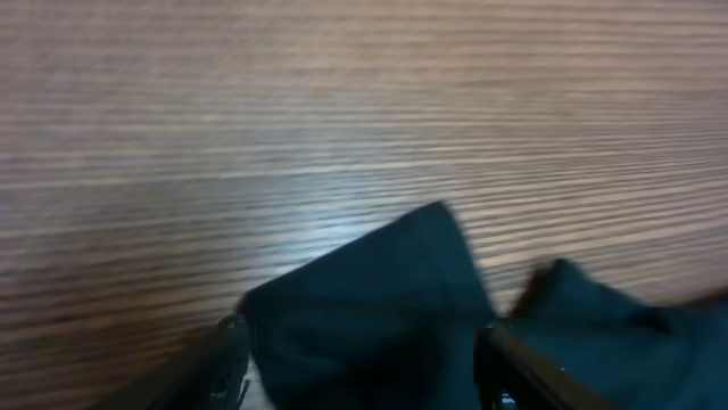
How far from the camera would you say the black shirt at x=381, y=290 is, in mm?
133 millimetres
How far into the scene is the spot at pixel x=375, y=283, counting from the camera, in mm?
133 millimetres
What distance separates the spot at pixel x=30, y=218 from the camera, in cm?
10.5 centimetres
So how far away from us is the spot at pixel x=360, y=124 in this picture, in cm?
14.6 centimetres
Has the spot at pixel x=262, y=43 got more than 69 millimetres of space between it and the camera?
yes
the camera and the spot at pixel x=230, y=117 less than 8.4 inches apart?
yes
